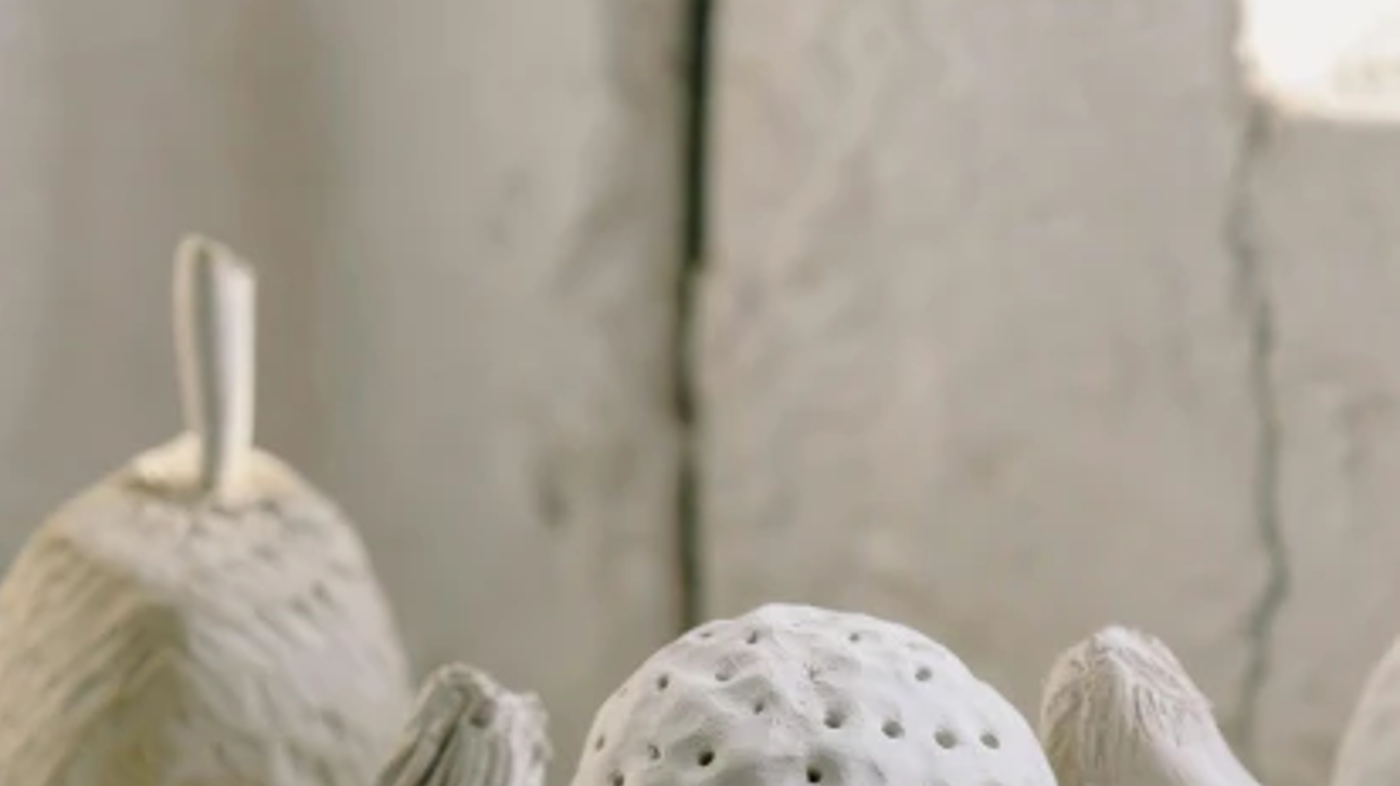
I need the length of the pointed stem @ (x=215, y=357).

About 0.042 metres.

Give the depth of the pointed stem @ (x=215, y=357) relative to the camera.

The depth is 0.728 metres.

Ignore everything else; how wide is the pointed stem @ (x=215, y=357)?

Around 0.013 metres across.

